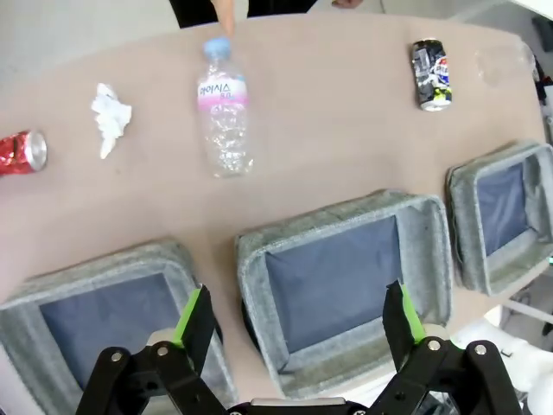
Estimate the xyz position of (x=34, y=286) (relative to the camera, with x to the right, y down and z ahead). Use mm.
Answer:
(-294, 89, 286)

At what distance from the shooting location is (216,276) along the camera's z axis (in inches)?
16.85

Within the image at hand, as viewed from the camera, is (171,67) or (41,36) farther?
(41,36)

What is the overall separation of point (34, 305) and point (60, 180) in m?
0.181

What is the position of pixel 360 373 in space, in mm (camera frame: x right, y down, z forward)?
(110, 218, 379)

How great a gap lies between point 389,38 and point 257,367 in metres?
0.635

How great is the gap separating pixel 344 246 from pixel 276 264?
105mm

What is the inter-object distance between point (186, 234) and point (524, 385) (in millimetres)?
713

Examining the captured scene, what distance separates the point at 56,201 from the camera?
1.129 ft

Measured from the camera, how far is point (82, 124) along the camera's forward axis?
1.151 feet

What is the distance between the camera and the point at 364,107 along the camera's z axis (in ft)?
1.645

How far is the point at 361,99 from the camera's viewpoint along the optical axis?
0.499 metres

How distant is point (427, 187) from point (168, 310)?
0.503 metres

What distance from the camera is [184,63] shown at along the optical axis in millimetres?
395

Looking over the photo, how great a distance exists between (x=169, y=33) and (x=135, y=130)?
0.153 m

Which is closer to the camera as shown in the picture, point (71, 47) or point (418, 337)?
point (418, 337)

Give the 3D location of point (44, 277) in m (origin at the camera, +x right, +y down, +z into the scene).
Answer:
(-0.309, 0.085, 0.324)

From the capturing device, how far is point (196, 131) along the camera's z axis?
16.08 inches

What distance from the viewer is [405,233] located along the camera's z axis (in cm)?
46.1

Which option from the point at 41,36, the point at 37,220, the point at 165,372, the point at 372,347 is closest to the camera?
the point at 165,372

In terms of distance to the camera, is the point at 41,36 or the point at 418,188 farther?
the point at 41,36

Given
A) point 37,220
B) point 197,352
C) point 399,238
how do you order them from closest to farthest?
point 197,352 < point 37,220 < point 399,238

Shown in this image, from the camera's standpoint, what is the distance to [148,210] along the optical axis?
0.391 meters
